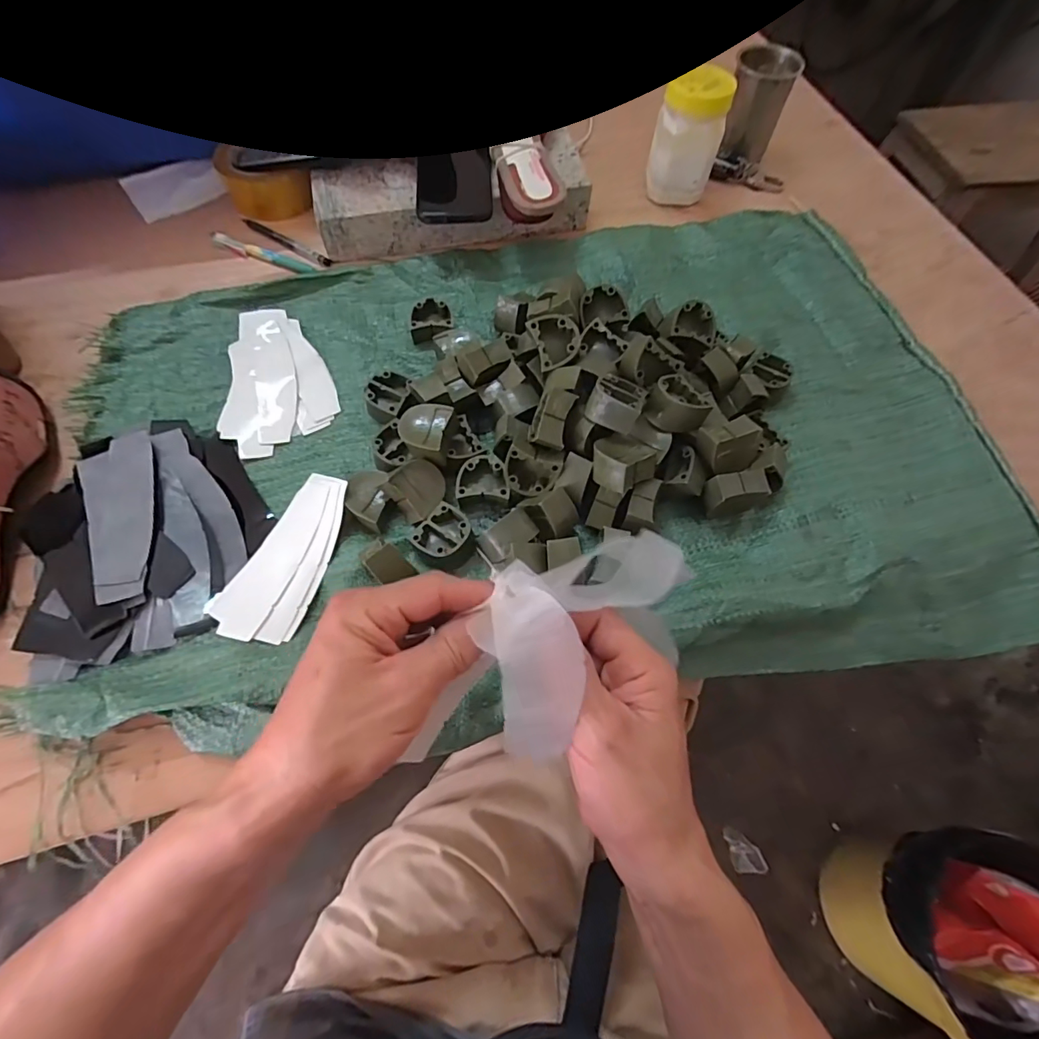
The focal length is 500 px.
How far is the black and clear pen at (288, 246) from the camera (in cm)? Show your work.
Edge pixels: (243, 220), (331, 266)
True size across the view ≈ 11.3 cm
Size in pixels = √((331 − 243)² + (266 − 220)²) = 99 px
Distance from the camera = focal length × true size ÷ size in pixels = 500 × 11.3 ÷ 99 = 57.1 cm
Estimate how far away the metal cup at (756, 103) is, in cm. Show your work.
Edge pixels: (775, 43), (749, 163)
True size across the view ≈ 14.9 cm
Size in pixels = √((775 − 749)² + (163 − 43)²) = 123 px
Distance from the camera = focal length × true size ÷ size in pixels = 500 × 14.9 ÷ 123 = 60.6 cm
